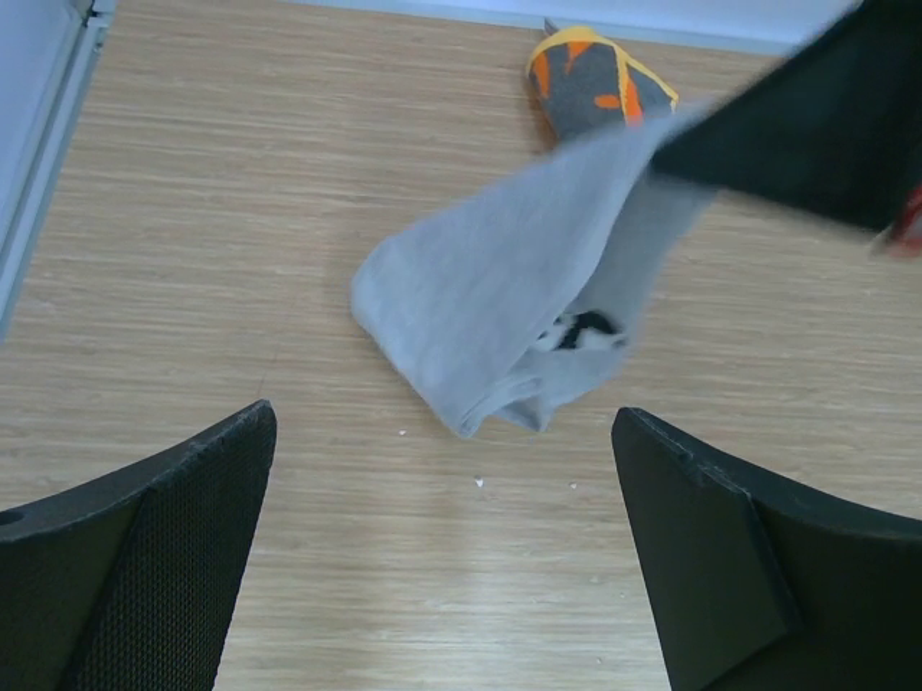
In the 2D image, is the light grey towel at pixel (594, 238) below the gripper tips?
no
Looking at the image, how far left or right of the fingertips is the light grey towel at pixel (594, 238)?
5.9 cm to the right
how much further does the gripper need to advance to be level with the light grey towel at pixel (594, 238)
10.4 cm
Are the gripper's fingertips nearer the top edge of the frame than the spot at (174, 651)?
yes
